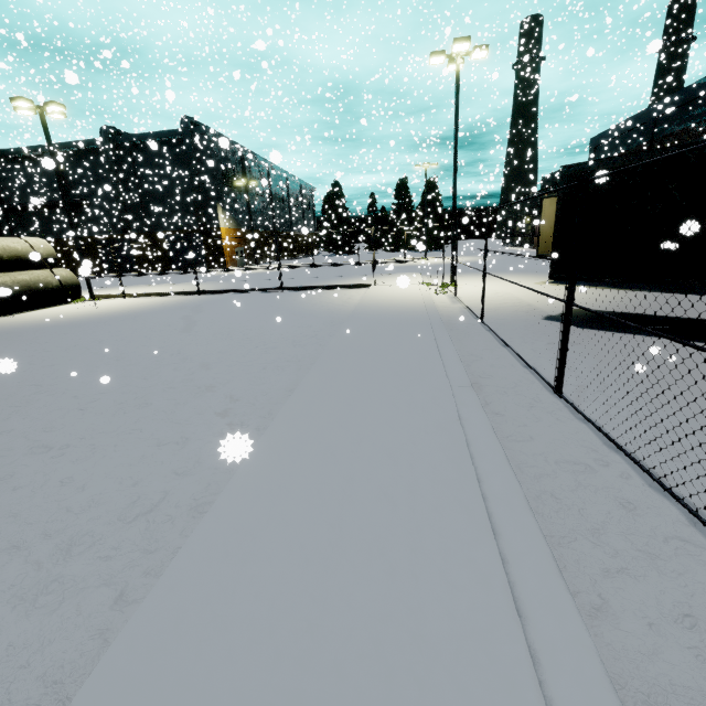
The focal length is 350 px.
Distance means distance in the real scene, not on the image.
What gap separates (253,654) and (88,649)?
117 centimetres

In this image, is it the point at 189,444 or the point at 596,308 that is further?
the point at 596,308

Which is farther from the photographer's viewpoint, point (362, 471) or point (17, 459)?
point (17, 459)

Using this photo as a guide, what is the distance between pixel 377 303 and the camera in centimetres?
1338

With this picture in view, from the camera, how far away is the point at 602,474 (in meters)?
3.62

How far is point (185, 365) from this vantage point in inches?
313

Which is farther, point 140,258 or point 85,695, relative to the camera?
point 140,258

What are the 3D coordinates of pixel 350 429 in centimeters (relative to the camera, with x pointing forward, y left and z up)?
(448, 4, -97)

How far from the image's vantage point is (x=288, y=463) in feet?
12.7

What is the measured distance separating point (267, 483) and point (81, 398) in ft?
16.5

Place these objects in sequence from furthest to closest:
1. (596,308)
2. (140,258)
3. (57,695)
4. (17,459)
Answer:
(140,258) → (596,308) → (17,459) → (57,695)

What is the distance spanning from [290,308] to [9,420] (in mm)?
9705

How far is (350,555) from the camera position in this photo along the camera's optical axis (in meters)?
2.69

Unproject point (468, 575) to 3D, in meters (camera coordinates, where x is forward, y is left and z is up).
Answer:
(2.48, -0.81, -1.56)

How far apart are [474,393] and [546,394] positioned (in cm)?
122

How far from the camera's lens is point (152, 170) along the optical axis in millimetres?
42750

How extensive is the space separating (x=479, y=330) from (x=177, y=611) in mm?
8714

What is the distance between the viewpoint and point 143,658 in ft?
6.87

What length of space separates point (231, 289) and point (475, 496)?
2069 cm

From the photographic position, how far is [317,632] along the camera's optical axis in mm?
2166

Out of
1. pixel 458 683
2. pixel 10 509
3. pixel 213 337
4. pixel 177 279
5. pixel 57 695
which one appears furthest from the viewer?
pixel 177 279

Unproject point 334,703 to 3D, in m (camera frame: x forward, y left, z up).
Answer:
(1.83, 0.09, -1.82)

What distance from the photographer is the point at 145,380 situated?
23.6ft
